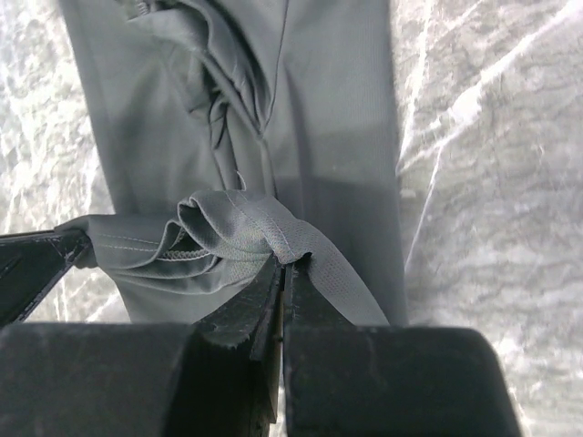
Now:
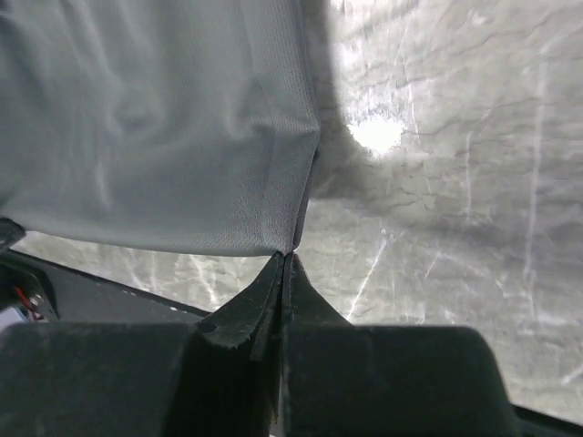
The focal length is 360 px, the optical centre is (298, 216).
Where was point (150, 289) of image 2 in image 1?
out of view
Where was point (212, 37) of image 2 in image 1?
out of view
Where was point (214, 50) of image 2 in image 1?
out of view
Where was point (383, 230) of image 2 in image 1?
out of view
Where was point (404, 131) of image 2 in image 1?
out of view
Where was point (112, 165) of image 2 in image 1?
out of view
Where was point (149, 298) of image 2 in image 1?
out of view
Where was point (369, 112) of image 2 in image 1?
out of view
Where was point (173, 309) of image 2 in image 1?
out of view
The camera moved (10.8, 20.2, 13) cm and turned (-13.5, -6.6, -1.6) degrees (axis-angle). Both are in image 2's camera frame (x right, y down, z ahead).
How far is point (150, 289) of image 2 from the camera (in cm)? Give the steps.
In image 1: out of view, so can't triangulate
Estimated depth ≈ 30.6 cm
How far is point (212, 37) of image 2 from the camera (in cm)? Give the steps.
In image 1: out of view, so can't triangulate
Estimated depth ≈ 16.6 cm
